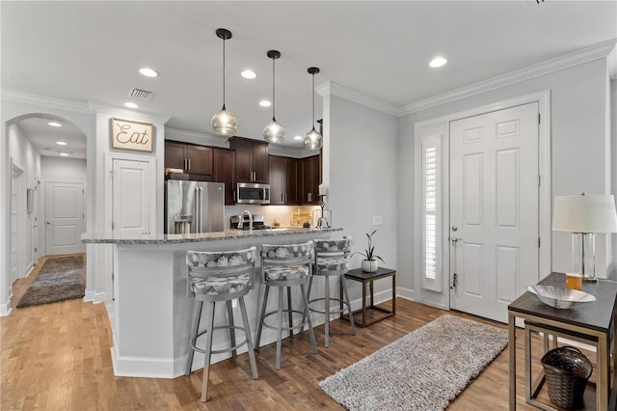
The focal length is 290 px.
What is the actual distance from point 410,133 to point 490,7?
6.87ft

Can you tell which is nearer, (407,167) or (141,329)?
(141,329)

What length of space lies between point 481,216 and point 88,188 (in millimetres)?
5099

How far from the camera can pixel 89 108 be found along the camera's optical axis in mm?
4035

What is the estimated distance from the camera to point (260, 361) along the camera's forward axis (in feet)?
8.17

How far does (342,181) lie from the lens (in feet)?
11.7

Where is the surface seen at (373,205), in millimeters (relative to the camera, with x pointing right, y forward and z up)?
(871, 3939, 6)

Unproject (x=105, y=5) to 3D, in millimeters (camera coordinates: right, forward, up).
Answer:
(-1423, 2062, 1403)

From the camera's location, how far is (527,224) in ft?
10.2

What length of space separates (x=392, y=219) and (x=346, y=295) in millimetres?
1593

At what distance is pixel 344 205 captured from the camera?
11.8 ft

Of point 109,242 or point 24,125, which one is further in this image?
point 24,125

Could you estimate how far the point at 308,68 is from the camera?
304 cm

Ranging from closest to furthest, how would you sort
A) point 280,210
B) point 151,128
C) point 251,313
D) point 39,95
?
point 251,313 < point 39,95 < point 151,128 < point 280,210

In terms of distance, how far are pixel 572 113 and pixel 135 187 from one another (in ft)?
17.5

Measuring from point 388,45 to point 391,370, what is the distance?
2.74 m

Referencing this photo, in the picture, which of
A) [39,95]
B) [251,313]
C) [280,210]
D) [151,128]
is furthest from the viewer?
[280,210]

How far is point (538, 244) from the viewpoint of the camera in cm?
303

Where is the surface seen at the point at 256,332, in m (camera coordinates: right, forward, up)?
(-0.48, 2.72, -1.17)

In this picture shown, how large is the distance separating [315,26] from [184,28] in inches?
41.2

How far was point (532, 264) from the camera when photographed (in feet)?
10.1

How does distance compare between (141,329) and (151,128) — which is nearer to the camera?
(141,329)

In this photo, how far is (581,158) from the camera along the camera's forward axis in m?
2.76
